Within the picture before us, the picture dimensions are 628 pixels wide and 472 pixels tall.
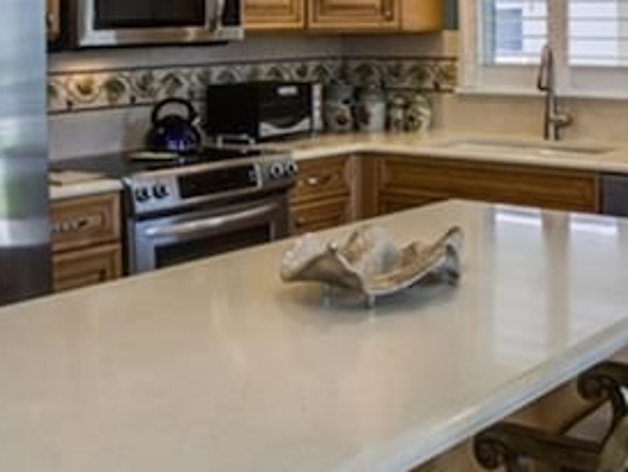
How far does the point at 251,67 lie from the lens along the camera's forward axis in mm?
5348

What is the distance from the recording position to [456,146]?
4950 mm

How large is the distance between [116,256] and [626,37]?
2339 mm

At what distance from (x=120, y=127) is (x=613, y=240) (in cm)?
261

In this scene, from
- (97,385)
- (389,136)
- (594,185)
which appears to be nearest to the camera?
(97,385)

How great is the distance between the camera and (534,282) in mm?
2279

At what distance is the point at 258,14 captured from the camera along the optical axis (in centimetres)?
490

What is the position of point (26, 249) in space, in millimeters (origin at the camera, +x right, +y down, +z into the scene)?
(-814, 39, 3445)

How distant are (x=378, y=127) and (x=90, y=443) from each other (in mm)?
4139

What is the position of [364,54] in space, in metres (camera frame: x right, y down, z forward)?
(0.25, -0.87, 5.73)

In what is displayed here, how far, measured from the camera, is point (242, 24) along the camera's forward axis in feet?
15.6

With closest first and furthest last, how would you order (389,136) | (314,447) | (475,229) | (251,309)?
(314,447)
(251,309)
(475,229)
(389,136)

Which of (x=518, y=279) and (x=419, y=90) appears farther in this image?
(x=419, y=90)

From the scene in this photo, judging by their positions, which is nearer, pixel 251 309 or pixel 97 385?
pixel 97 385

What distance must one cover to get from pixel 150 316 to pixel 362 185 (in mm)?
2928

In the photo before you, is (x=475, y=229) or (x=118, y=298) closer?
(x=118, y=298)

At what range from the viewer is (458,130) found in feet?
17.9

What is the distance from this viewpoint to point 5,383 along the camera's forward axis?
5.65ft

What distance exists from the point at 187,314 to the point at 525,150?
289 cm

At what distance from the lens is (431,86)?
553cm

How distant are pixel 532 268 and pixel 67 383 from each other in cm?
106

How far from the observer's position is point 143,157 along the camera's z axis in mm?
4468

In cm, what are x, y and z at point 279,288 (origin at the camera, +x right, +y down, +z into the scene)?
(-7, 10, 231)
